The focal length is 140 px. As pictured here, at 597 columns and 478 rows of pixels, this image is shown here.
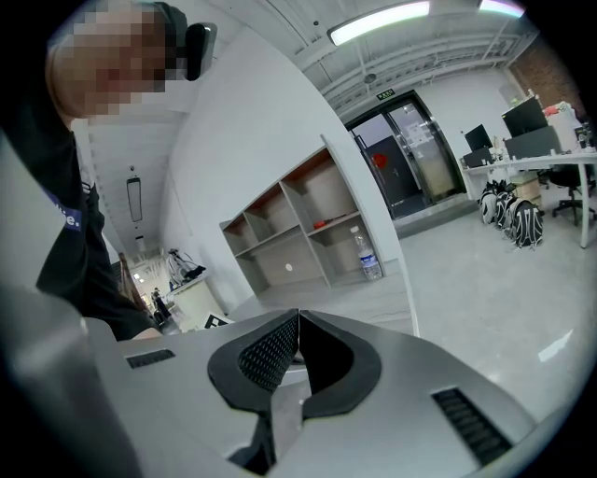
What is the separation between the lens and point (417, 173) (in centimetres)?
225.0

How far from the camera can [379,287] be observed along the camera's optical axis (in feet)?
1.471

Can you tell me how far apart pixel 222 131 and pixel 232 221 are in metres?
0.707

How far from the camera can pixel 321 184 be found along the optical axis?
0.628 m

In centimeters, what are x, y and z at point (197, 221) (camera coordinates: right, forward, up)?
(-115.2, 135.9, 18.9)

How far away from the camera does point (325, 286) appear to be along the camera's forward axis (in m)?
0.659

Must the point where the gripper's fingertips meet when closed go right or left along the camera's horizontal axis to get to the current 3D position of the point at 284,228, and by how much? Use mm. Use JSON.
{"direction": "left", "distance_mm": 85}

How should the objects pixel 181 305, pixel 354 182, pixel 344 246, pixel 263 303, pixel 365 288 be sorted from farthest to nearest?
pixel 181 305 → pixel 263 303 → pixel 344 246 → pixel 354 182 → pixel 365 288

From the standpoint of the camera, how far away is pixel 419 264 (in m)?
1.405

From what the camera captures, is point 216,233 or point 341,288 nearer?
point 341,288

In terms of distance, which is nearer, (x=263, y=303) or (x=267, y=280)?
(x=263, y=303)

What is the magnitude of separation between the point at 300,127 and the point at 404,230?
9.072 ft

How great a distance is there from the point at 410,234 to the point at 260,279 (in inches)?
106.74

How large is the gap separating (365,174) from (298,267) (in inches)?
24.63

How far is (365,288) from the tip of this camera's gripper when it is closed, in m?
0.470

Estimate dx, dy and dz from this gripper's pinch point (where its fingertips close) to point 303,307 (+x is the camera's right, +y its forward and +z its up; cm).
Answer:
(1.9, 45.2, -23.7)

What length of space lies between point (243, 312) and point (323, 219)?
703 millimetres

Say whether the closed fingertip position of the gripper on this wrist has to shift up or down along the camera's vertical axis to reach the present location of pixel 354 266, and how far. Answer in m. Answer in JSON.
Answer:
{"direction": "down", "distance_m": 0.086}

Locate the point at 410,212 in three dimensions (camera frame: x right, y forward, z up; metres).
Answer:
(2.220, 2.395, 0.530)

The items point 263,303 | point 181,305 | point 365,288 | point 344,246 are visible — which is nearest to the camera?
point 365,288

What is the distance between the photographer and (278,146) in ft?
2.186

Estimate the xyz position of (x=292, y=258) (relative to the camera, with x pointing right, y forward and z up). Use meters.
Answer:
(-0.051, 0.858, -0.120)

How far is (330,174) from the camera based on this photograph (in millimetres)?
594

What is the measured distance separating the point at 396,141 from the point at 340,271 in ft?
10.822

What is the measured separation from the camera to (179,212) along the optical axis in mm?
1593

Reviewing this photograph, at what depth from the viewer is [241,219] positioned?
0.902 meters

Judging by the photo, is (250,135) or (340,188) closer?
(340,188)
